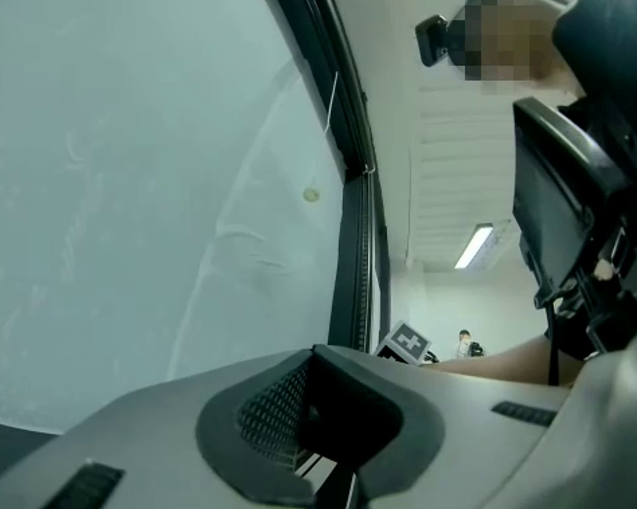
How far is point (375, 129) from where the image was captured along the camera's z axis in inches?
56.94

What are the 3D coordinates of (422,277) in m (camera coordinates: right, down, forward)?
(1.946, 0.427, 3.564)

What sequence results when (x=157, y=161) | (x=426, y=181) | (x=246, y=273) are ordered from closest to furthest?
(x=157, y=161)
(x=246, y=273)
(x=426, y=181)

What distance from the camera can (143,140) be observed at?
107 millimetres

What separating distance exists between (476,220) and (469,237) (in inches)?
15.49

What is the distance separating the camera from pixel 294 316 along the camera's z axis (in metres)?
0.327

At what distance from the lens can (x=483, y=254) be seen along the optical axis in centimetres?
279.5

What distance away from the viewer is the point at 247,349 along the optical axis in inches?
8.35

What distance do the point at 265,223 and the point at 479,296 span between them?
4.258 meters

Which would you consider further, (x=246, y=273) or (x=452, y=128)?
(x=452, y=128)

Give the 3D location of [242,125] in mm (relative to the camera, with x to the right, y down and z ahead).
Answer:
(-91, -158, 213)

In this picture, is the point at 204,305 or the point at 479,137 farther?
the point at 479,137

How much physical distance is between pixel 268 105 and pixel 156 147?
21.2 centimetres

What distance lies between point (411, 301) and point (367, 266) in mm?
3347

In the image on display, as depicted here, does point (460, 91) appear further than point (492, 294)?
No

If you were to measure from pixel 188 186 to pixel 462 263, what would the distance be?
3.967 metres

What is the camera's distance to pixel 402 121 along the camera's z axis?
4.450 feet

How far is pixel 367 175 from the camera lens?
744 mm

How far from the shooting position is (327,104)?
20.81 inches

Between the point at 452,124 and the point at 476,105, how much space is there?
10.09 inches

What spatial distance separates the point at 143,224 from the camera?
0.113m

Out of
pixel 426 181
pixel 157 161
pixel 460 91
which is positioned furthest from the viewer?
pixel 426 181

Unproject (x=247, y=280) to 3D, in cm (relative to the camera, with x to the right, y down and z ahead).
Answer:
(-8.1, 2.9, 22.3)
